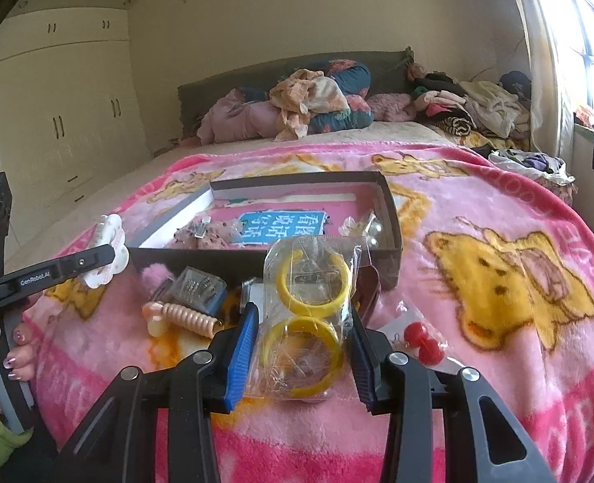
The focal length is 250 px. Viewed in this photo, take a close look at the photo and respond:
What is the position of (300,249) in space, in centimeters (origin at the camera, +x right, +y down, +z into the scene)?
(0.2, 0.4, 12.6)

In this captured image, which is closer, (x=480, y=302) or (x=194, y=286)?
(x=480, y=302)

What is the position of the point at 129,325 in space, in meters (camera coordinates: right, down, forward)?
(-0.168, 0.083, 0.199)

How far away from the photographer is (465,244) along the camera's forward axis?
0.227 metres

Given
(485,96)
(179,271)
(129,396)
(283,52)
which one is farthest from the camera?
(283,52)

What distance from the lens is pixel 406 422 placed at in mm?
47

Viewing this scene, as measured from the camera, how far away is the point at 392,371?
70 mm

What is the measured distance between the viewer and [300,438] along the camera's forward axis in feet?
0.368

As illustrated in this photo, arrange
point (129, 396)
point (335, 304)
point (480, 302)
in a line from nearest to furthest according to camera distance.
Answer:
point (129, 396) → point (335, 304) → point (480, 302)

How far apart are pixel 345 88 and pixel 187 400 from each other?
145.9 cm

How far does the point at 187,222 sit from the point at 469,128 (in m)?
1.617

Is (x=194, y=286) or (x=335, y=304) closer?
(x=335, y=304)

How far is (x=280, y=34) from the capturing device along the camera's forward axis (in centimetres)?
172.8

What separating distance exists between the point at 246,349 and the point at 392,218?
19.7cm

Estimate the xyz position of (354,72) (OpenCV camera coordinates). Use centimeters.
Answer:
(32.6, -97.0, 117.2)

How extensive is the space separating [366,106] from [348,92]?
0.571ft

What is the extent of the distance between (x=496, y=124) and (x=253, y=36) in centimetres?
216.2

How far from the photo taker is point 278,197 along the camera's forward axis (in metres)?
0.407

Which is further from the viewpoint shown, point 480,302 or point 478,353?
point 480,302

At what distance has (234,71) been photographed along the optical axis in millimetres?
1888

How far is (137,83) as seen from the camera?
2105 millimetres

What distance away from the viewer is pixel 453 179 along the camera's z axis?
0.407 meters

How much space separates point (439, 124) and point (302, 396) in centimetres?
167.6
